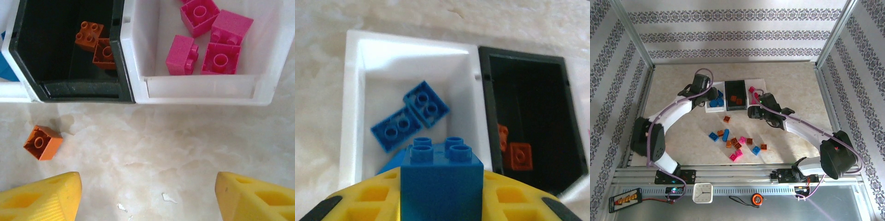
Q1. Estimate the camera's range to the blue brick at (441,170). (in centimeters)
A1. 6.6 cm

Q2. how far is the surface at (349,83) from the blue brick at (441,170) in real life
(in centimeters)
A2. 10.9 cm

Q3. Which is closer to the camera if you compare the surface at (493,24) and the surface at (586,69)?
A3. the surface at (586,69)

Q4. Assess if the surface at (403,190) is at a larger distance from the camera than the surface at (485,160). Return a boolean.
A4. false

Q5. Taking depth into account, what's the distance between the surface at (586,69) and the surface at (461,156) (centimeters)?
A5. 26.8 cm

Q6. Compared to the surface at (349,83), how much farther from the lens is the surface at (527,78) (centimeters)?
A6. 11.5 cm

